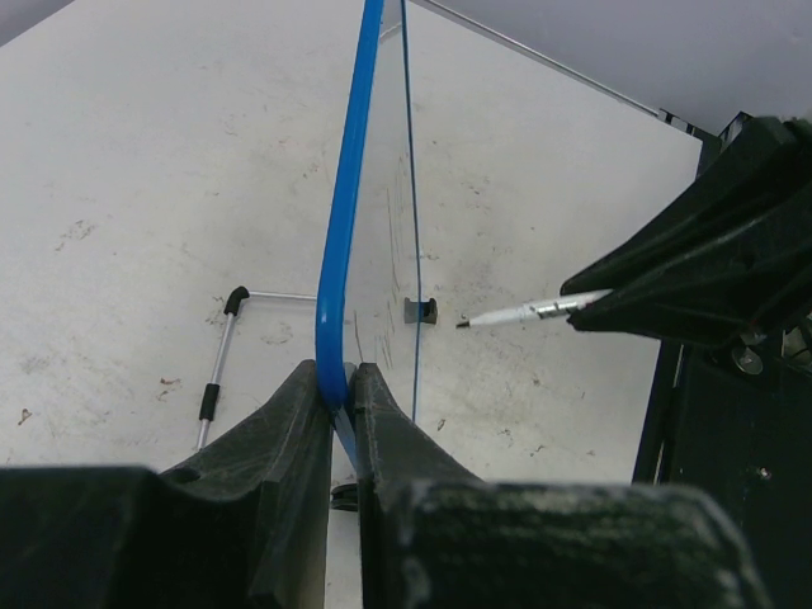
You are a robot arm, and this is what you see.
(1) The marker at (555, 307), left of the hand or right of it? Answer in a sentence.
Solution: In this image, the marker at (555, 307) sits on the gripper's right.
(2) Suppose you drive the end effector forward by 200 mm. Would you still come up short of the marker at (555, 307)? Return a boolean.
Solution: false
